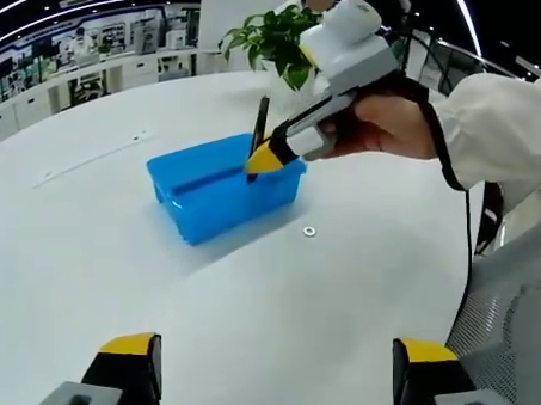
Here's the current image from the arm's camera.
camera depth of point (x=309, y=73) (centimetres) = 59.1
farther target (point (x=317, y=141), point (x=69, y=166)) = point (x=69, y=166)
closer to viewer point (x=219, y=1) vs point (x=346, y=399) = point (x=346, y=399)
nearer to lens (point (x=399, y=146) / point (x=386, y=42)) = point (x=386, y=42)
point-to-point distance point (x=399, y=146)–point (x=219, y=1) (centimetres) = 312.5
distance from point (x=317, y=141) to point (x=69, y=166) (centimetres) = 44.7
